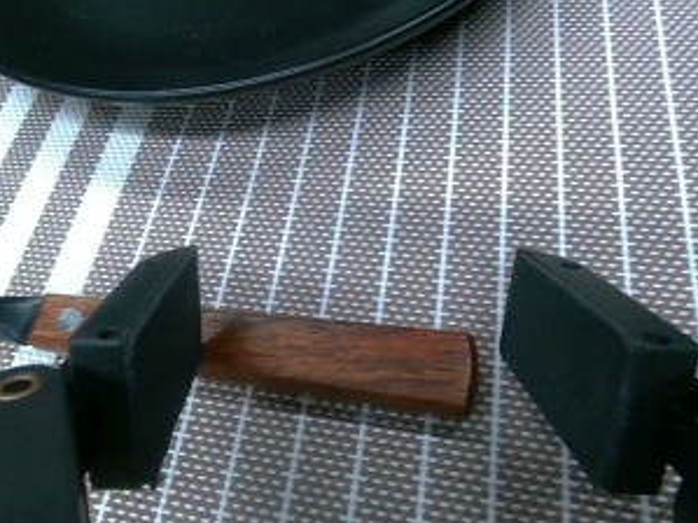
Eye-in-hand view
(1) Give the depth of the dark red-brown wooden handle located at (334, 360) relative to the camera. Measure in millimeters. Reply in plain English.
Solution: It's roughly 100 mm from the lens.
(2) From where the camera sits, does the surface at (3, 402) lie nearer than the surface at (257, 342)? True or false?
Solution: True
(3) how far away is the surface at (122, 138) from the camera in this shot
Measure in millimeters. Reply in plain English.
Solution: 145 mm.
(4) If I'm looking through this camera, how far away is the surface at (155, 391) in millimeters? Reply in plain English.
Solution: 69 mm from the camera.
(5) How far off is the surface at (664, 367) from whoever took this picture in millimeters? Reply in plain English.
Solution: Somewhere near 67 mm.
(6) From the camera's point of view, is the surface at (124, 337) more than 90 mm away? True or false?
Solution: False
